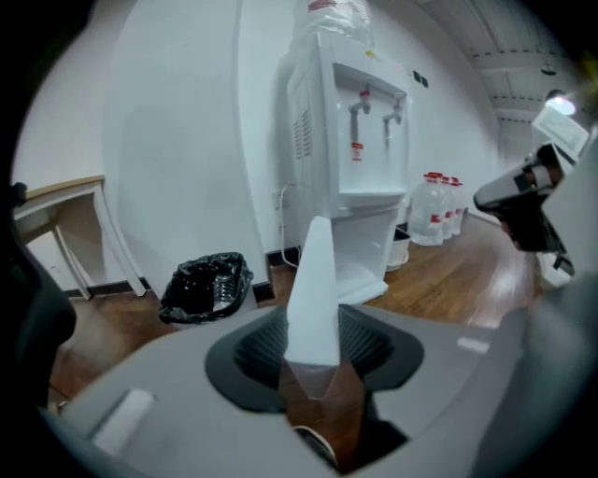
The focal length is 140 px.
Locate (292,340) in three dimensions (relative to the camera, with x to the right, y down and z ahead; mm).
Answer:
(-8, 83, 98)

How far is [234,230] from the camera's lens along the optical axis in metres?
0.431

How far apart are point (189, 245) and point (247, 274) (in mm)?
272

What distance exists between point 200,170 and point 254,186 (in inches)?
11.51

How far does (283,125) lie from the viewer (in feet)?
1.747

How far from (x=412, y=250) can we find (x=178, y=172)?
1.247 m

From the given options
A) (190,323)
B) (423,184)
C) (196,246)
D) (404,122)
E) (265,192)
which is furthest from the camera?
(423,184)

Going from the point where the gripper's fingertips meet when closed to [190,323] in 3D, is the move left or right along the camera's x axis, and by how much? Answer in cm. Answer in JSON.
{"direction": "left", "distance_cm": 22.9}

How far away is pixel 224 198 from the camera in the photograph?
0.387 metres

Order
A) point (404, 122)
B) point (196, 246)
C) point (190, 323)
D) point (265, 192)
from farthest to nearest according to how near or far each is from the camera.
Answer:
point (265, 192) → point (196, 246) → point (404, 122) → point (190, 323)

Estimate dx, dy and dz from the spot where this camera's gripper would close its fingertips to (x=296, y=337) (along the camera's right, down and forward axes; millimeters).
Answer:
(-13, 28, -10)

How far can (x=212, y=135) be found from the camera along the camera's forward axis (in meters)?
0.306

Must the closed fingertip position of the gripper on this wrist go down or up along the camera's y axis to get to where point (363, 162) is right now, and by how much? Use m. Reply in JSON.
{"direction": "up", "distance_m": 0.236}

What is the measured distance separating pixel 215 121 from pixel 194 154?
4.36 inches

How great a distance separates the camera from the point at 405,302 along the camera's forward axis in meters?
0.490

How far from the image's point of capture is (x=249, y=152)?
547mm

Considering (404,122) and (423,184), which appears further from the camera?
(423,184)

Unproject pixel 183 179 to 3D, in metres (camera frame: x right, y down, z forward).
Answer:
(-0.355, -0.171, 0.325)

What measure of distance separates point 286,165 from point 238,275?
0.516 meters

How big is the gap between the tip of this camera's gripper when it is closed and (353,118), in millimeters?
372

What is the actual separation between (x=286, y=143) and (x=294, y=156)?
19.5 centimetres

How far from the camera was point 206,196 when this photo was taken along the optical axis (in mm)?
366

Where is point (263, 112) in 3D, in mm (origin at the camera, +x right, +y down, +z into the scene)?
(-173, -551, 486)

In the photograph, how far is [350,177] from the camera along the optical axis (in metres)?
0.310

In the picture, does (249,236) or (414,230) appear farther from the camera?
(414,230)

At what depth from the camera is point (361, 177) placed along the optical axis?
31.9 centimetres

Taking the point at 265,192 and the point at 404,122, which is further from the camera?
the point at 265,192
